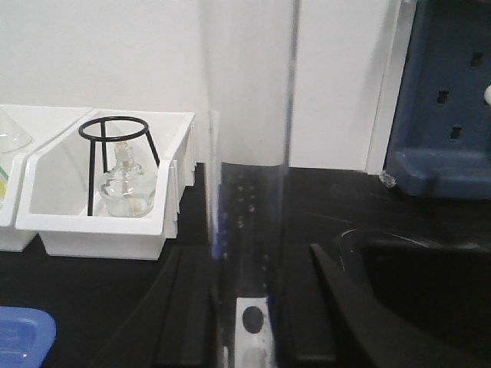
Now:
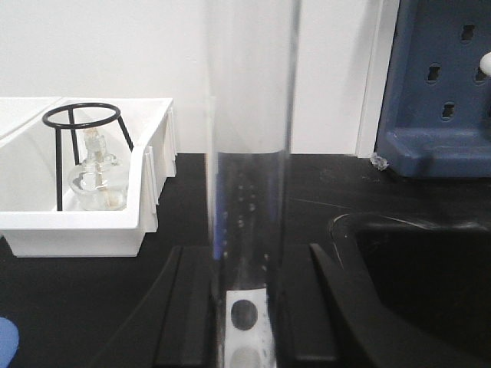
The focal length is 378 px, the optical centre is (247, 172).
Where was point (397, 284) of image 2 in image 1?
[399, 298]
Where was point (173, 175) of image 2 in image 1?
[192, 184]
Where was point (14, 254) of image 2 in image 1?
[47, 252]
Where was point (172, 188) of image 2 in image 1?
[190, 196]
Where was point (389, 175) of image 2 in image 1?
[396, 193]
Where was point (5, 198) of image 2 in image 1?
[43, 202]
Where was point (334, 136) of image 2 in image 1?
[346, 152]
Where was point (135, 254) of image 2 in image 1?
[156, 259]
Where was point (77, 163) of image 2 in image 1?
[106, 171]
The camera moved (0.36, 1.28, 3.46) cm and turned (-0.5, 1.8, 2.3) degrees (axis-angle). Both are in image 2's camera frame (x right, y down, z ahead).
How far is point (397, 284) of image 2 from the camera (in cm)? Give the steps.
In image 1: (399, 298)
Lens distortion: small
Corrected for the turn = (399, 298) rotated by (0.5, -1.8, -2.3) degrees = (390, 287)
Parallax in x = 390 - 397 = -7 px, too small to triangulate
Estimated depth ≈ 48.3 cm
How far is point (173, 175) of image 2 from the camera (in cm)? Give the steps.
In image 1: (192, 184)
Lens distortion: small
Corrected for the turn = (192, 184) rotated by (0.5, -1.8, -2.3) degrees = (180, 183)
Parallax in y = 183 - 175 = 8 px, too small to triangulate
Estimated depth ≈ 56.3 cm
